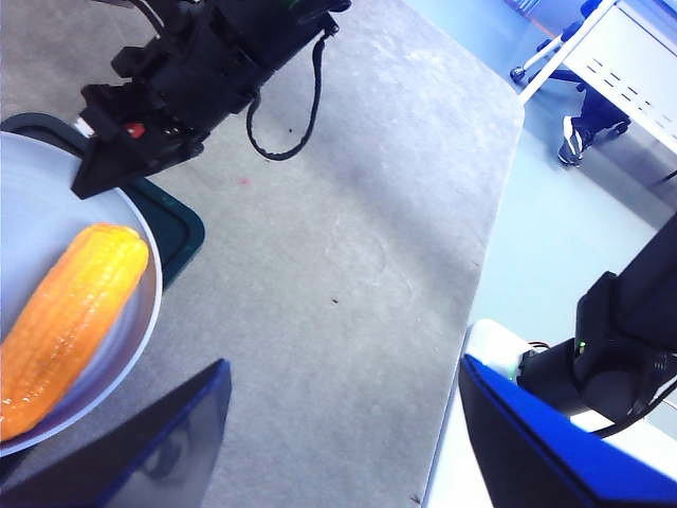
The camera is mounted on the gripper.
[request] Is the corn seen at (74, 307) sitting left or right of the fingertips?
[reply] Left
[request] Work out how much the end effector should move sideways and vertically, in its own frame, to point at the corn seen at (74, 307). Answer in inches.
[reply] Left 6 in, down 2 in
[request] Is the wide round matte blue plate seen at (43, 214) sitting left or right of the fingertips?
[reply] Left
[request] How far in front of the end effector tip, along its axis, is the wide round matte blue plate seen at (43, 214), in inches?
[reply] 9 in
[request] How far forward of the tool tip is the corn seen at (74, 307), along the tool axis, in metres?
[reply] 0.14 m
